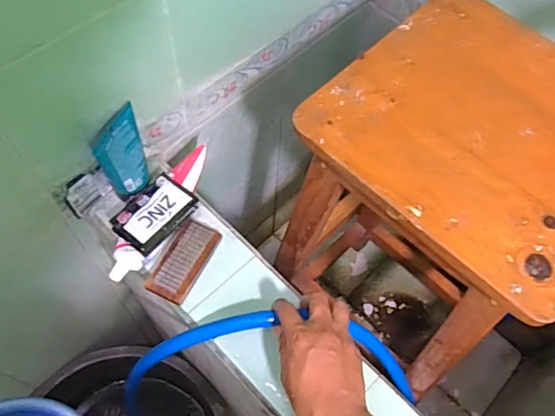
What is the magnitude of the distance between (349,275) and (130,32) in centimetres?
89.9

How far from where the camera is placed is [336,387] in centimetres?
47.3

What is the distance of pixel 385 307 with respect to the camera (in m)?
1.264

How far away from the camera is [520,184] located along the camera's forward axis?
485 millimetres

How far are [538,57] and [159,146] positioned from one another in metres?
0.468

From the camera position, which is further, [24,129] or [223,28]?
[223,28]

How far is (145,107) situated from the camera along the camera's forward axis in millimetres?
615

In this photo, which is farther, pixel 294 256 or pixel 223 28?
pixel 294 256

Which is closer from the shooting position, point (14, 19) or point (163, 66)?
point (14, 19)

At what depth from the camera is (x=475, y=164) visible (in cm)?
49.1

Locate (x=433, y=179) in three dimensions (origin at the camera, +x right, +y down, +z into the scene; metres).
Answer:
(0.146, -0.027, 0.481)

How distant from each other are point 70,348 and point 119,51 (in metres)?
0.584

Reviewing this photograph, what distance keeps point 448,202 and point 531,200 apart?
0.079 m

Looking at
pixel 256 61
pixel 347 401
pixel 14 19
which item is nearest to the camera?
pixel 14 19

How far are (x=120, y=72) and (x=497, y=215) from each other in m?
0.402

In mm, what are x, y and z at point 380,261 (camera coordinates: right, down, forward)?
(261, 136, 1297)

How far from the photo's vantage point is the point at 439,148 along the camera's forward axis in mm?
498

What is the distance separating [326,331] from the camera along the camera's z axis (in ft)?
1.650

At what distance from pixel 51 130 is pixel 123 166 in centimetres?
9.1

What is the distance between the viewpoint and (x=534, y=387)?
1.015 meters

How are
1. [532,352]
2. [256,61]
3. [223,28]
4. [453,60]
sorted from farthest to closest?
[532,352] > [256,61] > [223,28] > [453,60]

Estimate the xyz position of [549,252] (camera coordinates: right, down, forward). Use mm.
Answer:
(236, 39, 447)

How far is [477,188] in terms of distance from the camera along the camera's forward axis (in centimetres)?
48.0
